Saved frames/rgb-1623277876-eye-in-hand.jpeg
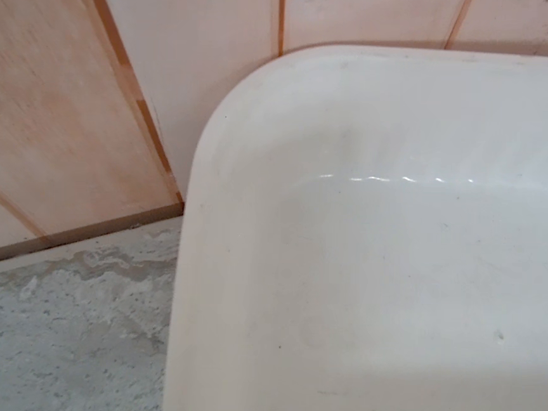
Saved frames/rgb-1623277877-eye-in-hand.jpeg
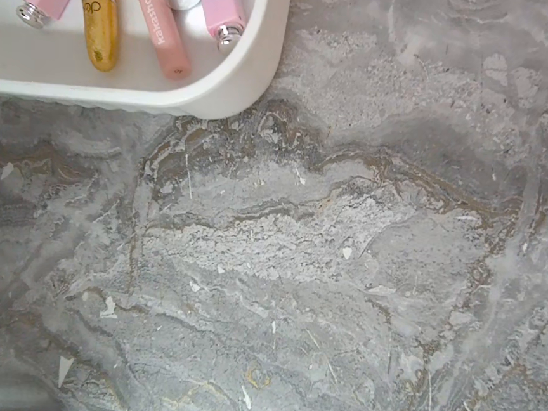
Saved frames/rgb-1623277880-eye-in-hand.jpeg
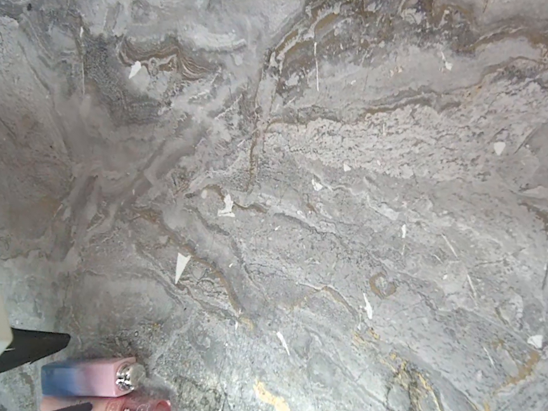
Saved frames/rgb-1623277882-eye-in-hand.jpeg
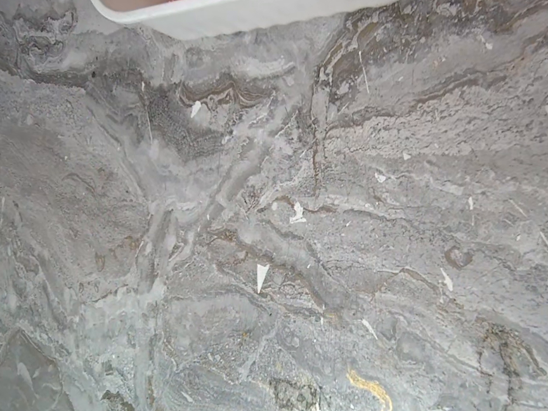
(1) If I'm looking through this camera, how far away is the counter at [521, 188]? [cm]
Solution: around 21.7 cm
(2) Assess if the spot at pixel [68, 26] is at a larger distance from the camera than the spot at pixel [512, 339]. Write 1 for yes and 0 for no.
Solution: 1
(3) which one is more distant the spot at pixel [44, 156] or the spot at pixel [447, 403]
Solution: the spot at pixel [44, 156]
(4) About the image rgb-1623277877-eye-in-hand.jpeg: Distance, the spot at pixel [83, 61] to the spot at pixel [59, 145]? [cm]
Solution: around 5.5 cm
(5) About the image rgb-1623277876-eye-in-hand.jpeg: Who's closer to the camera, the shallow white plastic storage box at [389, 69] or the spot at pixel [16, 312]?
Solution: the shallow white plastic storage box at [389, 69]
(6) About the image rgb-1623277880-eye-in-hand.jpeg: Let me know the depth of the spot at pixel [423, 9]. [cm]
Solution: around 22.2 cm
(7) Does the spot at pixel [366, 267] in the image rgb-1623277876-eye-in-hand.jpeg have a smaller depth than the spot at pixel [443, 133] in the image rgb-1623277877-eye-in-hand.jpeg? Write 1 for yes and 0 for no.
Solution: 1
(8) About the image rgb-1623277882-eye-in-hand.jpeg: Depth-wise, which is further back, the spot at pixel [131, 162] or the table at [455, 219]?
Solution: the spot at pixel [131, 162]
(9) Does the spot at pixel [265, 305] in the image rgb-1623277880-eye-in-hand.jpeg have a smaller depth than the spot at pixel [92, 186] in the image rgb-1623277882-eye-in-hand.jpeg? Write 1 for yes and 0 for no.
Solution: 1
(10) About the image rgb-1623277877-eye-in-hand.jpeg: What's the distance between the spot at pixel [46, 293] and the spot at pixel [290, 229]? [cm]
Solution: around 17.1 cm
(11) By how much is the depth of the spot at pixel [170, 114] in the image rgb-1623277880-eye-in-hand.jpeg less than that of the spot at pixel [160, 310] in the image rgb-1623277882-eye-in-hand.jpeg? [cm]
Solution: 5.3 cm
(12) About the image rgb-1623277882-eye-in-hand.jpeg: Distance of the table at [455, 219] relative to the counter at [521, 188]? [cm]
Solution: around 3.7 cm
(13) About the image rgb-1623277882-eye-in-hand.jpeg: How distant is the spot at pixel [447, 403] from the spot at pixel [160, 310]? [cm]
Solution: around 22.6 cm
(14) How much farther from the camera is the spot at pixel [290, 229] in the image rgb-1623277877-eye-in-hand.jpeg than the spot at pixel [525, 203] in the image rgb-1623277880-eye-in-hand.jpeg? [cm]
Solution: 5.8 cm
